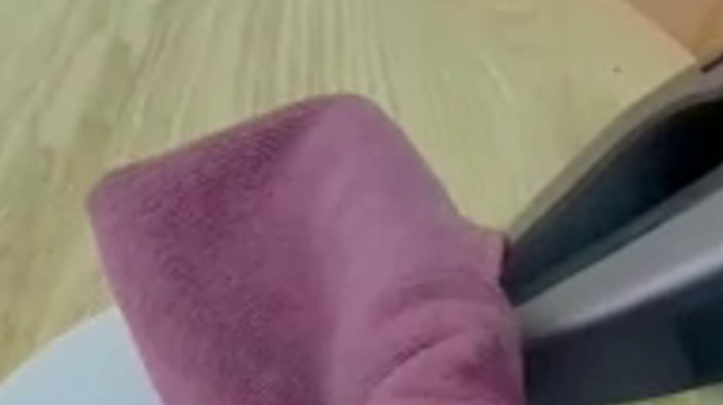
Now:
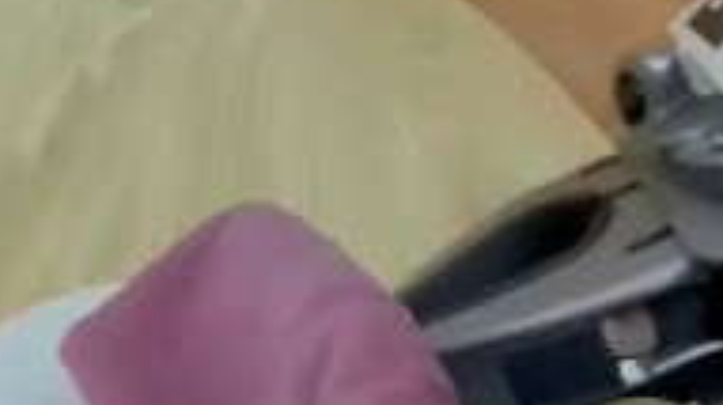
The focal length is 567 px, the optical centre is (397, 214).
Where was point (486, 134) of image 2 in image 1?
[582, 72]
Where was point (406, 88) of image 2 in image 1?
[488, 29]
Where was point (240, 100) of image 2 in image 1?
[304, 55]
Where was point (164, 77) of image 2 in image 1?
[214, 39]
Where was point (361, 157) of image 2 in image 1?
[450, 107]
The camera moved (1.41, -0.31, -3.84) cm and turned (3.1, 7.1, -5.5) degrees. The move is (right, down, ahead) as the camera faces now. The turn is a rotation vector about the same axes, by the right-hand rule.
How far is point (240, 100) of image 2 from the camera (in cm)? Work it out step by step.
Same point in image 1: (304, 55)
Lens distortion: small
With the camera's turn undone = (304, 55) rotated by (-3.1, -7.1, 5.5) degrees = (247, 72)
Shift in y = 72 - 100 = -28 px
Pixels from centre = 72 - 214 = -142 px
Depth = (focal length * move down - pixels from centre * move ahead) / shift = (567 * (-0.31) - (-142) * (-3.84)) / (-28) = (-175.77 - 545.28) / (-28) = -721.05 / (-28) = 25.8 cm
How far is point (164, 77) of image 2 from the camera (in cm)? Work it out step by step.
Same point in image 1: (214, 39)
Lens distortion: too large to triangulate
Depth: about 24.6 cm
